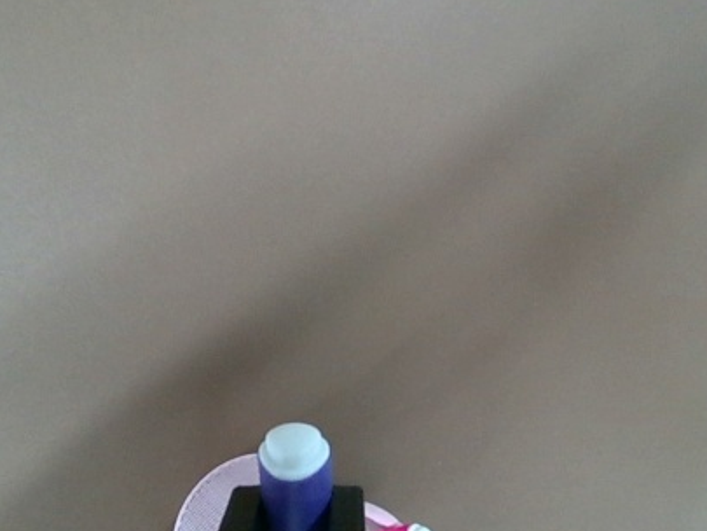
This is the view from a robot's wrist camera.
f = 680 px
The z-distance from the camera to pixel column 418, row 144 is 40 cm.
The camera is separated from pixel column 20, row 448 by 30 cm.
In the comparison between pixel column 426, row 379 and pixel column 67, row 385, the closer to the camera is pixel column 67, row 385.
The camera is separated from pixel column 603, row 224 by 47 cm.
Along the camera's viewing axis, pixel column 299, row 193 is 37 cm out.
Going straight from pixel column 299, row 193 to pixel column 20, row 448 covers 19 cm.
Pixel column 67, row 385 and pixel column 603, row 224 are 35 cm apart.
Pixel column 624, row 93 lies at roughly 48 cm from the camera.
